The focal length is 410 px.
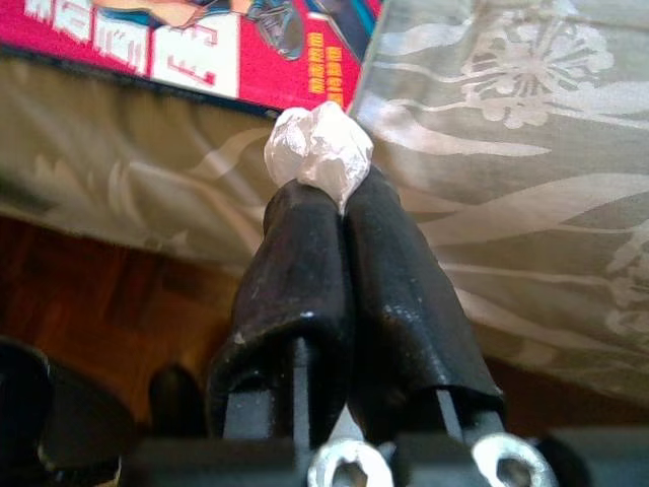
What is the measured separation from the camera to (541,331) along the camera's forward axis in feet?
0.737

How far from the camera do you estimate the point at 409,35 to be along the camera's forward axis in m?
0.185

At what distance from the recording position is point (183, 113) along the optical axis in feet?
0.660

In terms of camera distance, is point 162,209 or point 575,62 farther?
point 162,209

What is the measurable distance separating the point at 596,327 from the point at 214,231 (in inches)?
8.35

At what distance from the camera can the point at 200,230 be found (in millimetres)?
244

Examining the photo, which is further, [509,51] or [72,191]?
[72,191]

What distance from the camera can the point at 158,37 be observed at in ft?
0.632

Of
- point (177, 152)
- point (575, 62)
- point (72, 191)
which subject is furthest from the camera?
point (72, 191)

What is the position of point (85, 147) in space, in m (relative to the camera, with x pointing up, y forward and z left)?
(0.053, 0.229, 0.132)

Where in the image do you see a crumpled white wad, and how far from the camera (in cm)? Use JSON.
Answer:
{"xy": [315, 151], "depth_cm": 8.7}

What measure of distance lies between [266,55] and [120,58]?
73mm

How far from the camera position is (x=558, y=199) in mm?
175

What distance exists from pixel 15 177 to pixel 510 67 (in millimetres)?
297

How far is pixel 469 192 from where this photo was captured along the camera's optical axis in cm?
18.3

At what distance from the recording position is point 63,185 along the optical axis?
0.259 m

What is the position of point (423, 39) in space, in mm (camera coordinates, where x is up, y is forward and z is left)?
(92, 184, -46)

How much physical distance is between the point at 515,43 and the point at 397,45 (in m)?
0.052
